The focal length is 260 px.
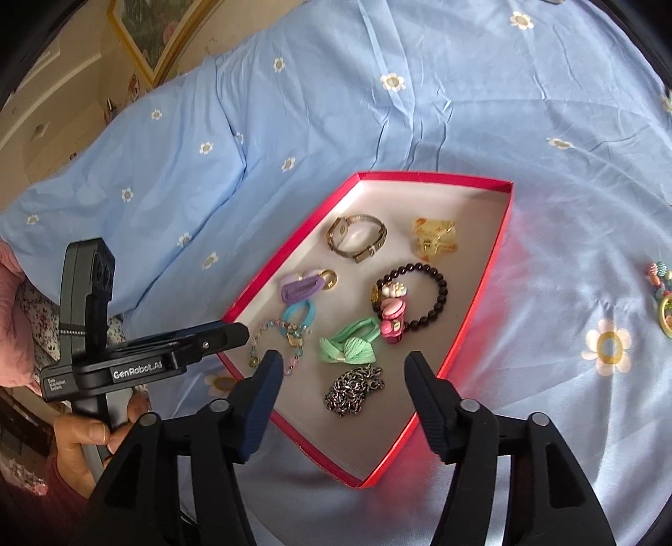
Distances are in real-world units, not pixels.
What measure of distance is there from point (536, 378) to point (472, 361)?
0.05 meters

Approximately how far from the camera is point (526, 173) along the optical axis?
8.83 inches

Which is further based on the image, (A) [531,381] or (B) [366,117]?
(B) [366,117]

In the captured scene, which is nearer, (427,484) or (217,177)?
(427,484)

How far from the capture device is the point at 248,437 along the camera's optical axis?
0.222 ft

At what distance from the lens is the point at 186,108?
62.1 cm

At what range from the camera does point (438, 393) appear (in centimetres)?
8.0

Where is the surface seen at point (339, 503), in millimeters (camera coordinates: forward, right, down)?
(117, -1, 132)

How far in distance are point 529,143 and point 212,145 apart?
0.85 meters

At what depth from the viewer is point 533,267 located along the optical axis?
16.7 centimetres

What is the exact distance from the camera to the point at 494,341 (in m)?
0.15

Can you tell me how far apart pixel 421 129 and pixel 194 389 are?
1.744 feet

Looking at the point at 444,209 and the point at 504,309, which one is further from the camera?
the point at 444,209

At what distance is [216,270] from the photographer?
0.43m

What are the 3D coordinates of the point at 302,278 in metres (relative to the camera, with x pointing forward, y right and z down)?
(0.260, -0.040, -0.009)

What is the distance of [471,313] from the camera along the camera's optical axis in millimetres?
152

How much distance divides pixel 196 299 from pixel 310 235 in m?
0.25
